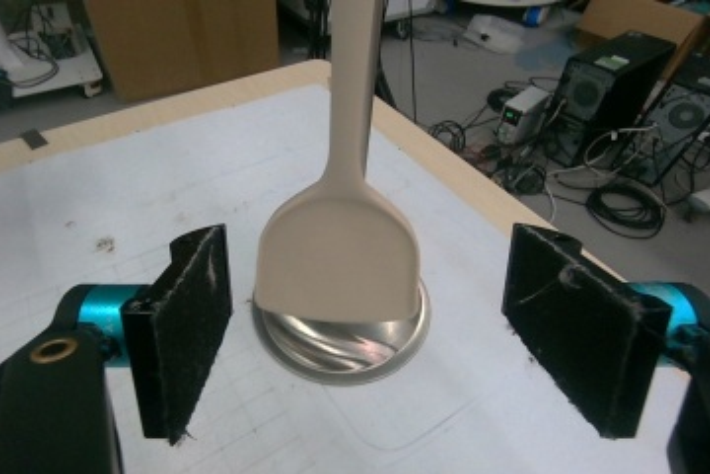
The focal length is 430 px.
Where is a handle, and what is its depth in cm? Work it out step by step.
Location: (350, 46)
Edges: (332, 93), (371, 95)
Apparent size = sqrt((371 - 332)^2 + (95 - 93)^2) = 39 px
Actual size: about 1.7 cm
Depth = focal length * actual size / apparent size = 430 * 1.7 / 39 = 18.7 cm
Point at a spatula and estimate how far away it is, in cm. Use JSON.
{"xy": [340, 251], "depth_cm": 24.4}
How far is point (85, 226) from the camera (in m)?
0.42
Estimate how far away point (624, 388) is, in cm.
6.8
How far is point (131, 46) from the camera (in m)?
1.76
